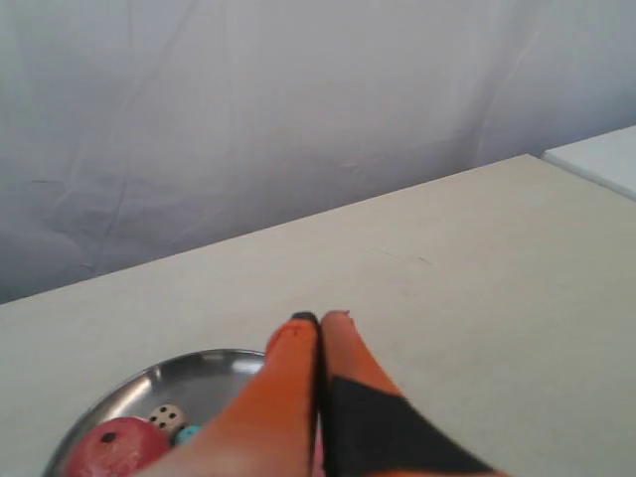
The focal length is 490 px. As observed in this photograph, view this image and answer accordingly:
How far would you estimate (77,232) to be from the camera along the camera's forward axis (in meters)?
0.697

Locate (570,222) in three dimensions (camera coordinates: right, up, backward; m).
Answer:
(0.388, -0.008, -0.752)

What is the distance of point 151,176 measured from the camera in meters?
0.700

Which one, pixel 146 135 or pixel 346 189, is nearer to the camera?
pixel 146 135

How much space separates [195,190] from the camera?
74.0cm

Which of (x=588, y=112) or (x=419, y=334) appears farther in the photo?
(x=588, y=112)

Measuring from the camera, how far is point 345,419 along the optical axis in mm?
73

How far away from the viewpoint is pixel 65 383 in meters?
0.482

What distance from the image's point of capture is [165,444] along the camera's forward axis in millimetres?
380

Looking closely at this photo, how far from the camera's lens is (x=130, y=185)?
69.5 cm

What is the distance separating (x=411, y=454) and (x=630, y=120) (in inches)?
50.33

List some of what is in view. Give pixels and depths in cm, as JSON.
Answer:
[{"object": "plate", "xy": [199, 372], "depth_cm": 48.7}]

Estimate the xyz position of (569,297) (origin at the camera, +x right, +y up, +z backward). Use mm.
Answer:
(306, -98, -597)

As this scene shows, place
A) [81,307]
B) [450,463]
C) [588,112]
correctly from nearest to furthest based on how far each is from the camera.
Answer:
[450,463] → [81,307] → [588,112]

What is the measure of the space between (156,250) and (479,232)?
0.494m

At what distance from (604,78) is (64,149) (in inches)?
39.01

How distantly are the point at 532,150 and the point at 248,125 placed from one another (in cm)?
62.6

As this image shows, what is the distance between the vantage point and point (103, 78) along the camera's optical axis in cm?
60.2
